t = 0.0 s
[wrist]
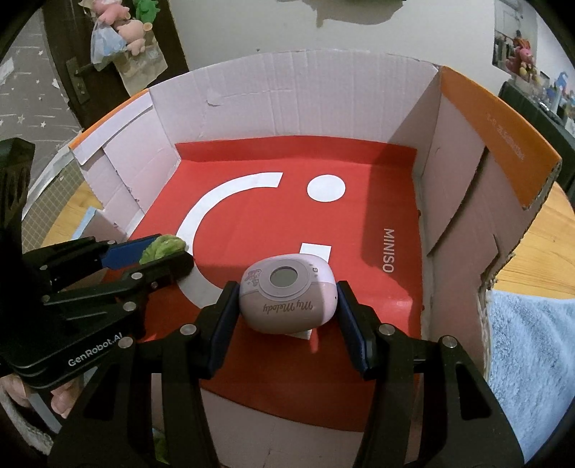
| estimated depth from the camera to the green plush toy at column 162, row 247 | 140 mm |
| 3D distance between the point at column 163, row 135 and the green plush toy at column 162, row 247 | 153 mm |
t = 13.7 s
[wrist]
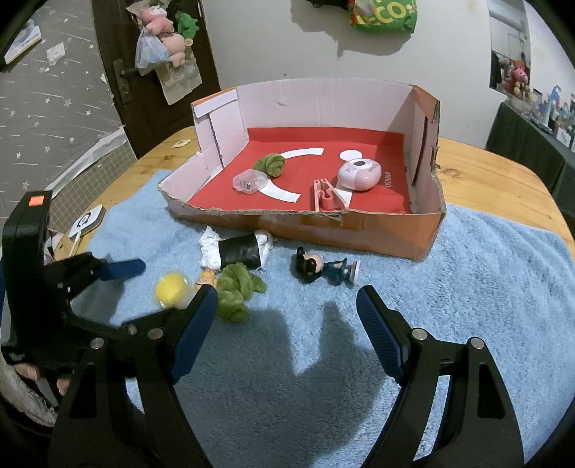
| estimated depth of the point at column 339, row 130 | 306 mm |
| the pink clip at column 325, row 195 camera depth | 217 mm |
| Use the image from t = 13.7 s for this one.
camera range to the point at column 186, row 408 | 107 mm |
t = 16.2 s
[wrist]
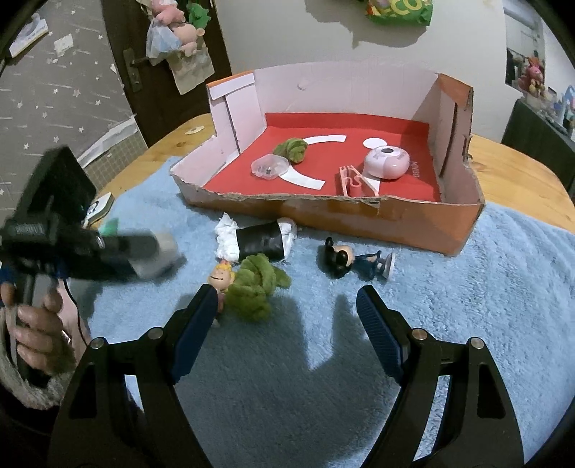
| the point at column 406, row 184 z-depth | 196 mm |
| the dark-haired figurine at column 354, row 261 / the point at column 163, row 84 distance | 1331 mm |
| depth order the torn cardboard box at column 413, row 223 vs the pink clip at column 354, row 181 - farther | the pink clip |
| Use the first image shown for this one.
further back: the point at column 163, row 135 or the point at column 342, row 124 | the point at column 163, row 135 |
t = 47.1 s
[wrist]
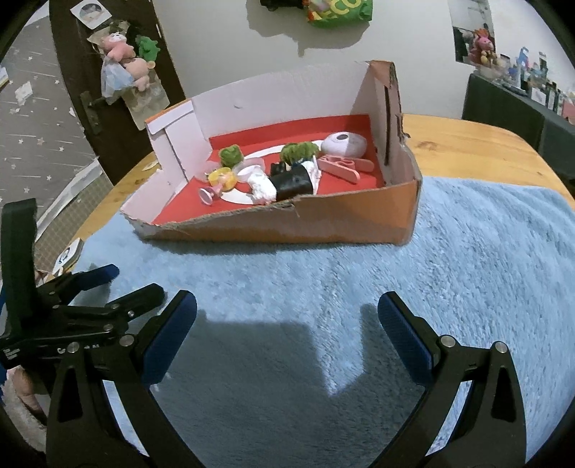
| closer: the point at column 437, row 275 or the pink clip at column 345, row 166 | the point at column 437, row 275 |
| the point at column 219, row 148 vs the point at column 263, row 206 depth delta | 222 mm |
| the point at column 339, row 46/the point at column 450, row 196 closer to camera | the point at column 450, row 196 |
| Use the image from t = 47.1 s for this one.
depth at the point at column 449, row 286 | 113 mm |
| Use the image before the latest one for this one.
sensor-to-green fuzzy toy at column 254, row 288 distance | 134 mm |
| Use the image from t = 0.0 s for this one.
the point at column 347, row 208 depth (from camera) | 166 mm |
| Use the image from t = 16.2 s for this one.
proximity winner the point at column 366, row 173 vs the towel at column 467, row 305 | the towel at column 467, row 305 |
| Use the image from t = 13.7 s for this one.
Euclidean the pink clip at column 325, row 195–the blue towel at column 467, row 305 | 169 mm |
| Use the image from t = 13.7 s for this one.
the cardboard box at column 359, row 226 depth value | 148 mm |
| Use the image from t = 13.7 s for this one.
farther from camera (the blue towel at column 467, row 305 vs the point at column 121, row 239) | the point at column 121, row 239 |
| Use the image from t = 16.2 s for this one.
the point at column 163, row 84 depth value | 895 mm |
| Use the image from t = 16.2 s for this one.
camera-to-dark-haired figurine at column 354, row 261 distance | 148 mm |
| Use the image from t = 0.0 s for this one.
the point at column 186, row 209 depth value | 195 mm |
